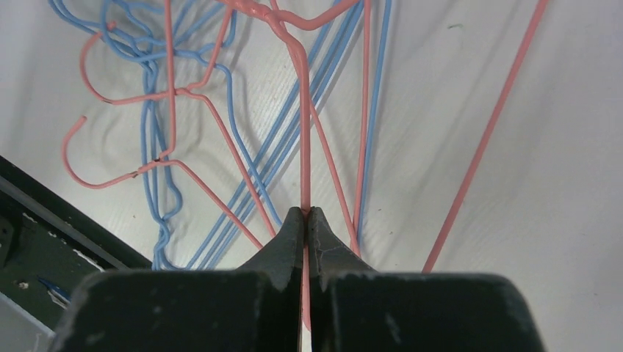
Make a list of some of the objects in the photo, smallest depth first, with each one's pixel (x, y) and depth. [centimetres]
- blue cable: [385, 24]; 21.6 cm
- blue cable: [336, 50]; 22.7 cm

